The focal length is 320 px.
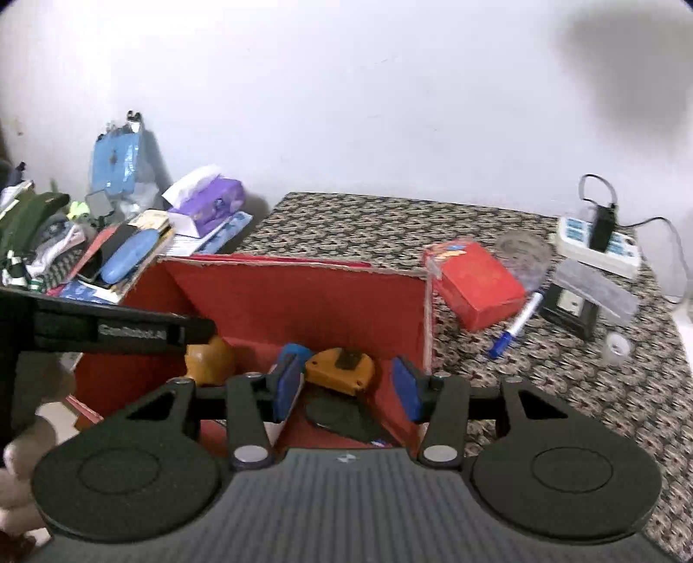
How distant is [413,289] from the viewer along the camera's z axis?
272 mm

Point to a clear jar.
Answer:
[522, 256]

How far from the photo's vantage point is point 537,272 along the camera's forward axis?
0.37 meters

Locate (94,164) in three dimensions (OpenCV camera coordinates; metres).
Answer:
(-0.751, -0.345, 0.690)

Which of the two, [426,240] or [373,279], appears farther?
[426,240]

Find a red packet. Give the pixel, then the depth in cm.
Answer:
(474, 282), 37.3 cm

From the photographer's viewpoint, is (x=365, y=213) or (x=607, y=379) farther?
(x=365, y=213)

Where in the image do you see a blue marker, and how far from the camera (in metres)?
[516,329], 0.349 metres

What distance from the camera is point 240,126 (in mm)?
625

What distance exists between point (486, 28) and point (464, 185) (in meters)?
0.31

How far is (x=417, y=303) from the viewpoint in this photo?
0.927 ft

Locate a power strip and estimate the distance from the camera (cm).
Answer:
(578,250), 42.7 cm

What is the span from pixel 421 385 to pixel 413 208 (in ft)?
1.77

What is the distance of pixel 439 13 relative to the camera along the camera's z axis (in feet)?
1.26

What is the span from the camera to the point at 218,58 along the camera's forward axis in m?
0.52

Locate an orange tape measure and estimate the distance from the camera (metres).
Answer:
(340, 366), 0.312 metres

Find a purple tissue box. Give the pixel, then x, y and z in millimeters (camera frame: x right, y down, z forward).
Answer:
(208, 204), at (-277, -153, 589)

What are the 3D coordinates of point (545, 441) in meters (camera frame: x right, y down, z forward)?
(0.043, 0.035, 0.054)

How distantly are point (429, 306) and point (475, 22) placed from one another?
49.5 cm

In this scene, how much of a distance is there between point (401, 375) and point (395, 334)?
206mm

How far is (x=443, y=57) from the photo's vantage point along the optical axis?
1.436ft

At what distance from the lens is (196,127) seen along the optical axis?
0.65 meters

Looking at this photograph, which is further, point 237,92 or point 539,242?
point 237,92
